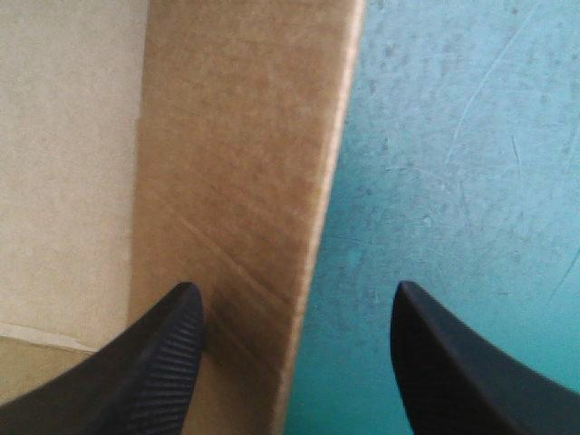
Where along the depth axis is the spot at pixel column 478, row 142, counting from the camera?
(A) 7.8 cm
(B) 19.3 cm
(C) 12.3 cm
(B)
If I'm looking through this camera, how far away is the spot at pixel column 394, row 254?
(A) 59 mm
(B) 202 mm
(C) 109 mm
(B)
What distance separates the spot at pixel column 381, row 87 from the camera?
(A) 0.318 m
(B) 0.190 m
(B)
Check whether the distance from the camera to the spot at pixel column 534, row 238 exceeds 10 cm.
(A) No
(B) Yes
(B)
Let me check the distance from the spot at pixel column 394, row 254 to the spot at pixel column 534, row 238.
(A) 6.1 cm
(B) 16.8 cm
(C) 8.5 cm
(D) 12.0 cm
(A)
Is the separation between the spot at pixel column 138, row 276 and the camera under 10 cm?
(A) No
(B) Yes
(A)
